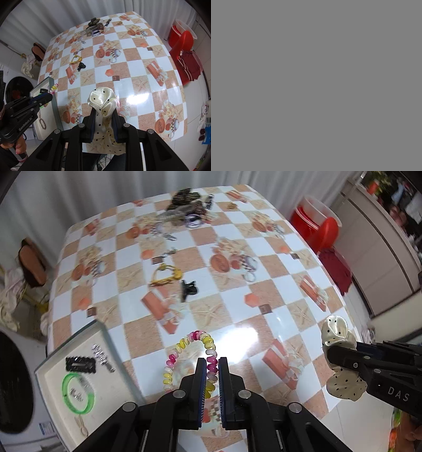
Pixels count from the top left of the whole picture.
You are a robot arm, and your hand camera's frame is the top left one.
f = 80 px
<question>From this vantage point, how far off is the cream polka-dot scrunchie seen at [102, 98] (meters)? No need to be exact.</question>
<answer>approximately 0.12 meters</answer>
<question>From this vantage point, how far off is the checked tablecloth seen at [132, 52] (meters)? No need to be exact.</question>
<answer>approximately 0.29 meters</answer>
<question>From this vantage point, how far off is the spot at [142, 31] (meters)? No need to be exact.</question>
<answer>approximately 0.30 meters</answer>
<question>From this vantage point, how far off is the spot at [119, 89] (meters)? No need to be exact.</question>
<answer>approximately 0.27 meters</answer>
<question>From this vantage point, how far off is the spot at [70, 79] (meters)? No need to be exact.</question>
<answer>approximately 0.33 meters</answer>
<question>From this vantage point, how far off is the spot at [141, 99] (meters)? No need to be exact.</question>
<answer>approximately 0.24 meters</answer>
